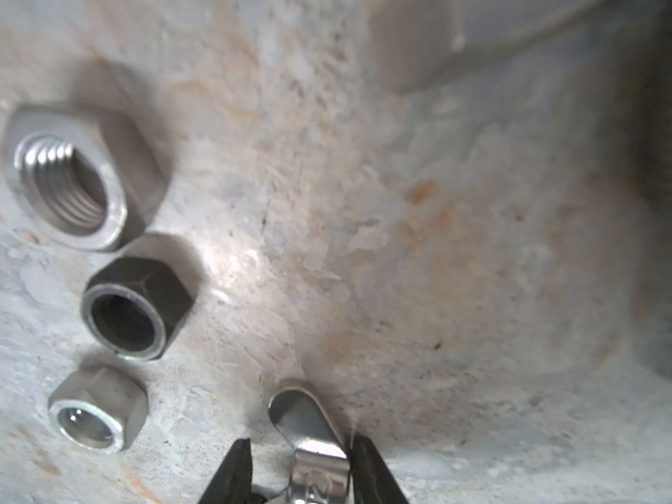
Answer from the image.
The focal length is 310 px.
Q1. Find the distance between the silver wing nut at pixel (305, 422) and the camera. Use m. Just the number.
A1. 0.084

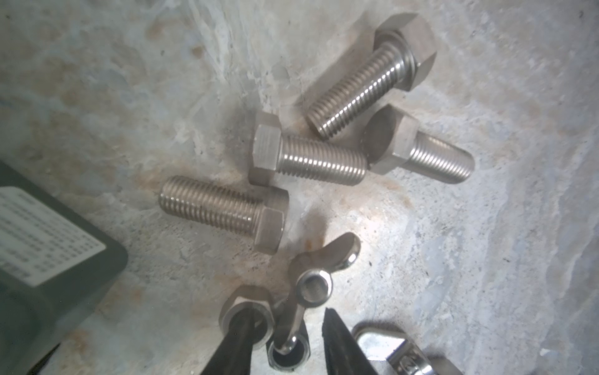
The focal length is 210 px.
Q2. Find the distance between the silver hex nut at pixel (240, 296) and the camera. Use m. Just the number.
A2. 0.096

